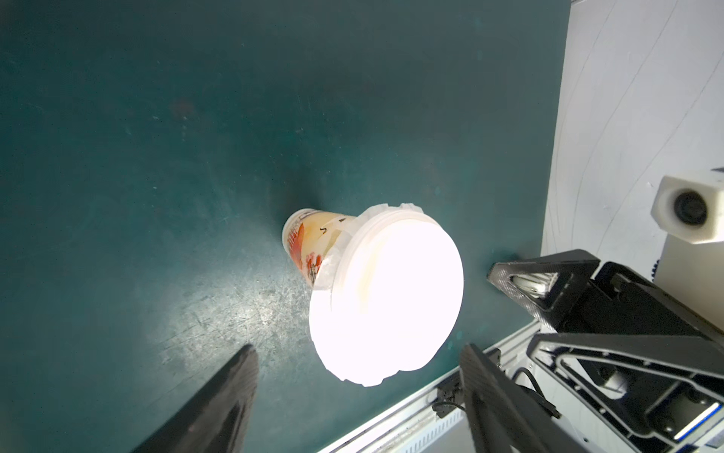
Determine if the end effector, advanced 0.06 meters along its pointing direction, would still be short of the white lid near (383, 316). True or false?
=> False.
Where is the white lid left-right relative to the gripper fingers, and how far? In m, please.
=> 0.013 to the right
